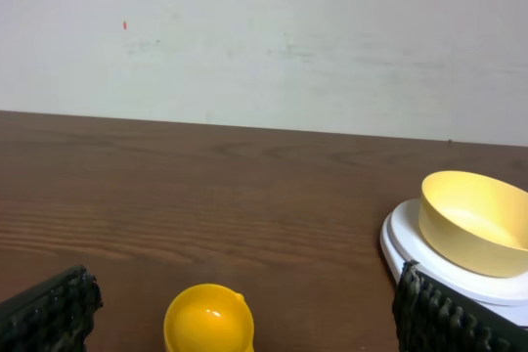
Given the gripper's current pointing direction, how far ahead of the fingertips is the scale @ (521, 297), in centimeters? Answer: about 12.8 cm
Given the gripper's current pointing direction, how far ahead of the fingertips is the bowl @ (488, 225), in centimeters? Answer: about 20.4 cm
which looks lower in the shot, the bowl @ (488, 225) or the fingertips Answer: the fingertips
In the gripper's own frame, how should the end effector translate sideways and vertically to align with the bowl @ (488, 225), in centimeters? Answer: 25.1 cm right; 12.0 cm down
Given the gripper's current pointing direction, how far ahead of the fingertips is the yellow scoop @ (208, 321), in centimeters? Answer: about 10.1 cm
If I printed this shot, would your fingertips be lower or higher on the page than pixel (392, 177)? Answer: lower
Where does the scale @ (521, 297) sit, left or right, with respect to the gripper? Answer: right
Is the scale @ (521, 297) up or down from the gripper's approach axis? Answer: down
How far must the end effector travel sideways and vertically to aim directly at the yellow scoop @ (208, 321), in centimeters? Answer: 3.1 cm left; 13.8 cm down
